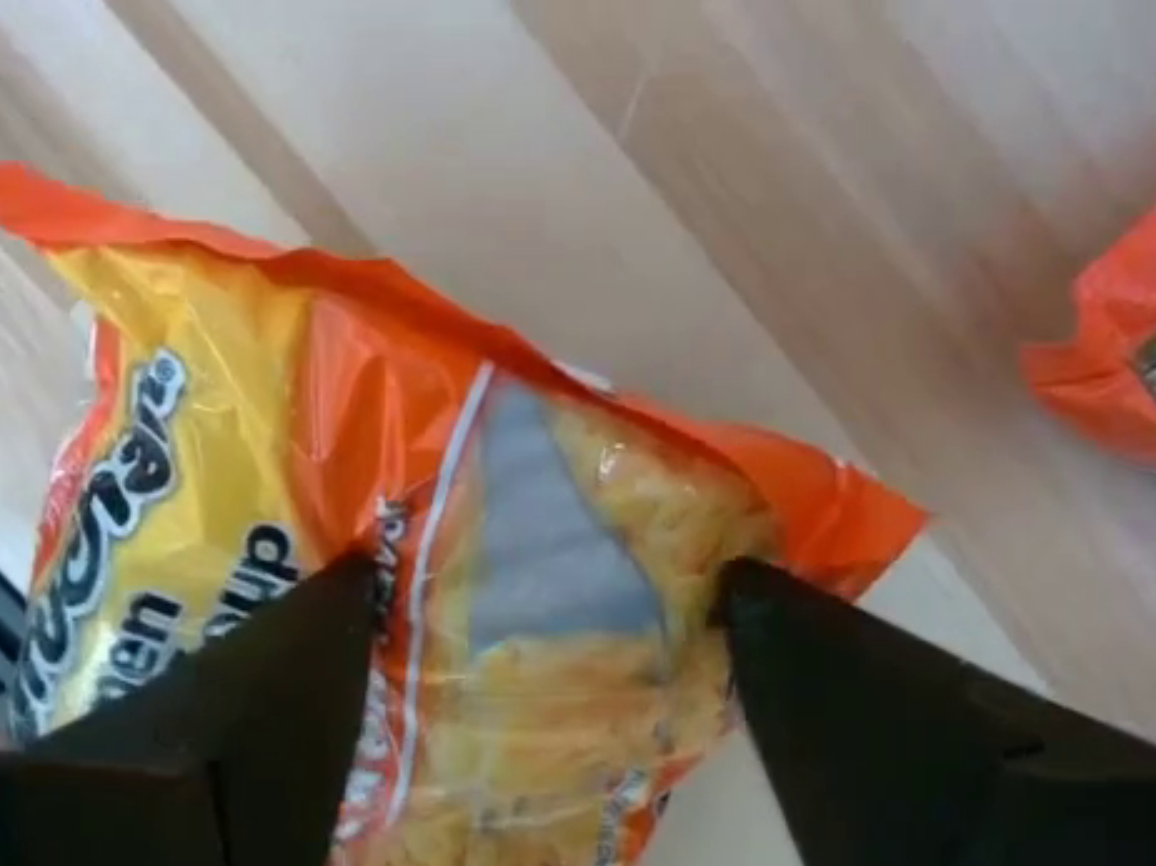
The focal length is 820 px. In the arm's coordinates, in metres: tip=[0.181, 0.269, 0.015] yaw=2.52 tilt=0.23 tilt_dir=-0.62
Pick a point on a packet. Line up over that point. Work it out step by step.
Packet: at (419, 601)
Going straight down, the gripper lands at: (550, 595)
Error right in the picture ~ -0.014 m
Error up in the picture ~ 0.007 m
Picture right, in the arm's axes = (cos(yaw), sin(yaw)) = (cos(2.52), sin(2.52)) = (-0.813, 0.582)
Picture up, in the arm's axes = (-sin(yaw), cos(yaw)) = (-0.582, -0.813)
Move = error right * picture right + error up * picture up = -0.014 * (-0.813, 0.582) + 0.007 * (-0.582, -0.813) = (0.007, -0.014) m
Goal = tip + move = (0.181, 0.269) + (0.007, -0.014) = (0.188, 0.255) m
Distance to move = sqrt(0.007**2 + (-0.014)**2) = 0.016 m
Lined up already (within 0.02 m)? 0.016 < 0.02, so yes
